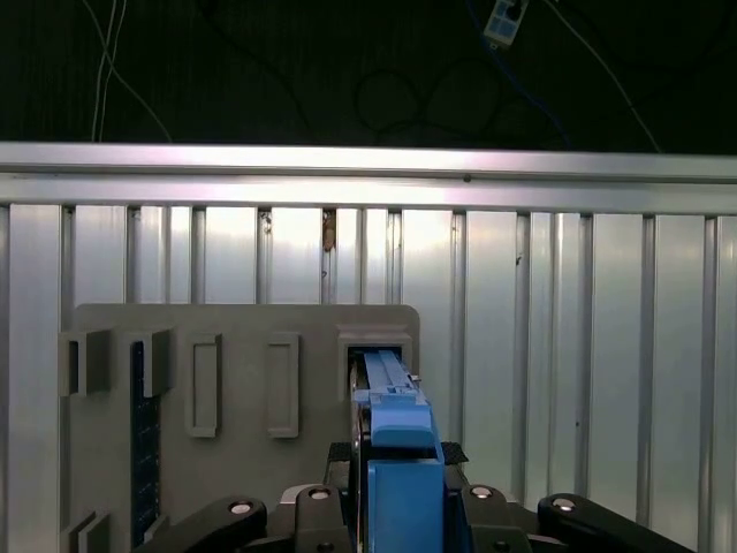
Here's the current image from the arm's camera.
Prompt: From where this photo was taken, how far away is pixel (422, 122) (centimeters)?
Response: 111.7 centimeters

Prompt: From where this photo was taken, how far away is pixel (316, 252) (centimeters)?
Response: 28.1 centimeters

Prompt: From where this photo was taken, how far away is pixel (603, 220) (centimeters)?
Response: 28.4 centimeters

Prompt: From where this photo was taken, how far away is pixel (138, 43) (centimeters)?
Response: 110.6 centimeters

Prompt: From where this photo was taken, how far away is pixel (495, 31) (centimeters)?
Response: 110.8 centimeters

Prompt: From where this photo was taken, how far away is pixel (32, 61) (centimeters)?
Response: 110.7 centimeters

